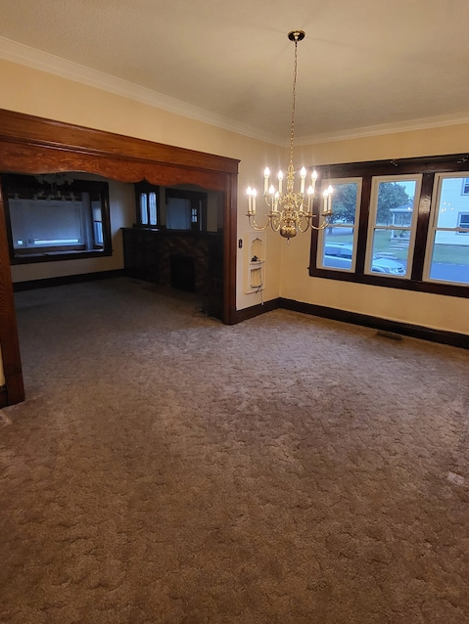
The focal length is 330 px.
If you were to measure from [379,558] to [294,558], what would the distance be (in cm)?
40

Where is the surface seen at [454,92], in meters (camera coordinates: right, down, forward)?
(2.10, -2.10, 2.86)

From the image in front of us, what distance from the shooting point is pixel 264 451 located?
7.63 feet

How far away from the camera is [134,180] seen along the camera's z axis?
335 cm

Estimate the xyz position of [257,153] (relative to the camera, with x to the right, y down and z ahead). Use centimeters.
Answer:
(33, -228, 450)

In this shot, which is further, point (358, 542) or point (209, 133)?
point (209, 133)

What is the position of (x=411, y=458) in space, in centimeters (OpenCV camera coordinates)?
(118, 95, 224)

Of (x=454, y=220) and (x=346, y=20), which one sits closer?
(x=346, y=20)

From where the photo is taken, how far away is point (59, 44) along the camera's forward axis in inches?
92.7

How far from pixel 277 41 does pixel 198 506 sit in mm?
2997

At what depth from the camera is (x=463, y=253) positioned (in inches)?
148

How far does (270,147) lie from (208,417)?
154 inches

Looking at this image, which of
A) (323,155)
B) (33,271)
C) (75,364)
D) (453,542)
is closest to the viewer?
(453,542)

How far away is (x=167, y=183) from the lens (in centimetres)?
368

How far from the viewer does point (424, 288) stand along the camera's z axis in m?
4.10

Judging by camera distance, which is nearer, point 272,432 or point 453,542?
point 453,542

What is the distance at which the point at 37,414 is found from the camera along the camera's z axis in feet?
9.14

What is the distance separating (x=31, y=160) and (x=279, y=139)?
11.2 feet

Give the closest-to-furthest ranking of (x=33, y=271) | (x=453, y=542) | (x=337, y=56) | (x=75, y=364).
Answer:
(x=453, y=542) < (x=337, y=56) < (x=75, y=364) < (x=33, y=271)

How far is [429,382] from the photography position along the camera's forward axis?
3.15 m

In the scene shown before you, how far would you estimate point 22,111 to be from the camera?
2519 millimetres

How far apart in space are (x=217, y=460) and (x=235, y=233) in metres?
2.97

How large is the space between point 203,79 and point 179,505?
10.8 ft
